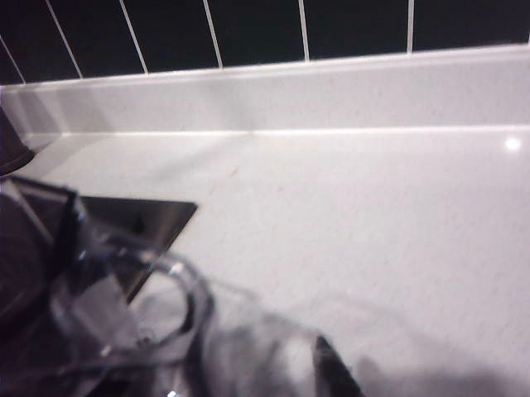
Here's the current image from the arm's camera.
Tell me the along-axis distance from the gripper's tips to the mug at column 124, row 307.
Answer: Looks like 7.4 centimeters.
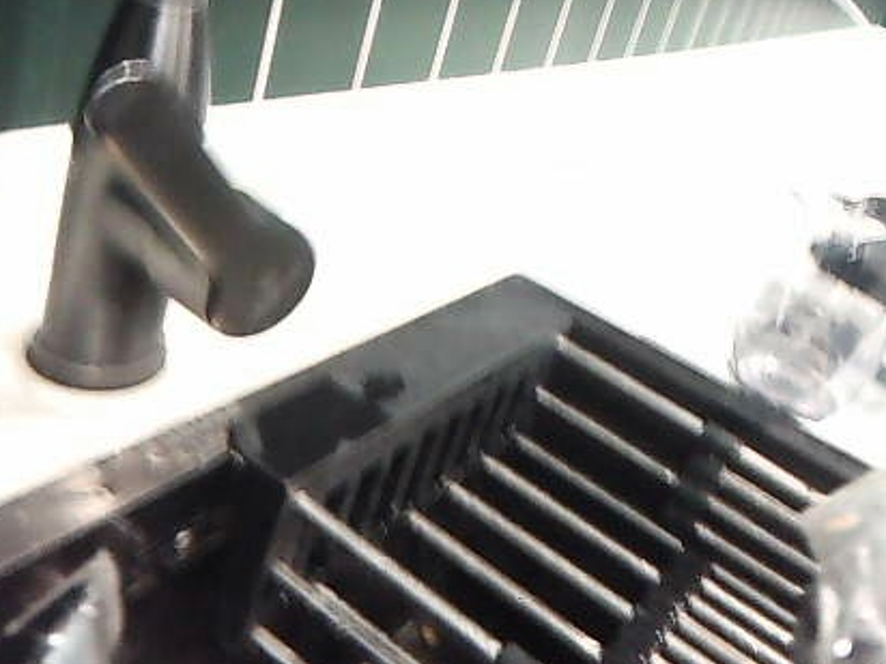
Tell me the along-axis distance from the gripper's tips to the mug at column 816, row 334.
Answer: Looks like 34.4 centimeters.
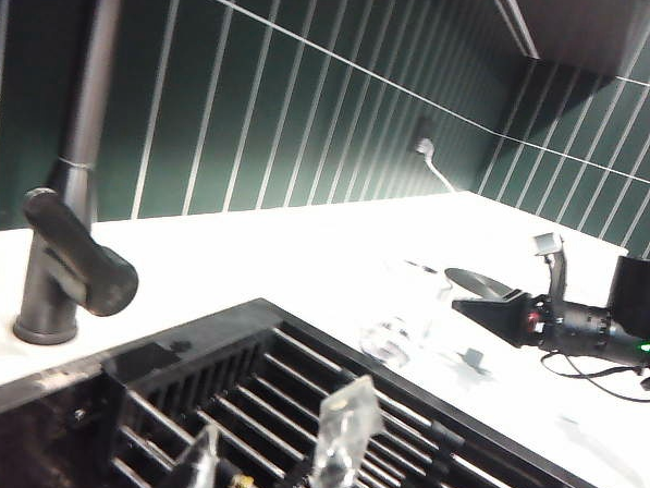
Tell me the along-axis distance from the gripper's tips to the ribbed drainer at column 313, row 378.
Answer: Looks like 32.6 centimeters.
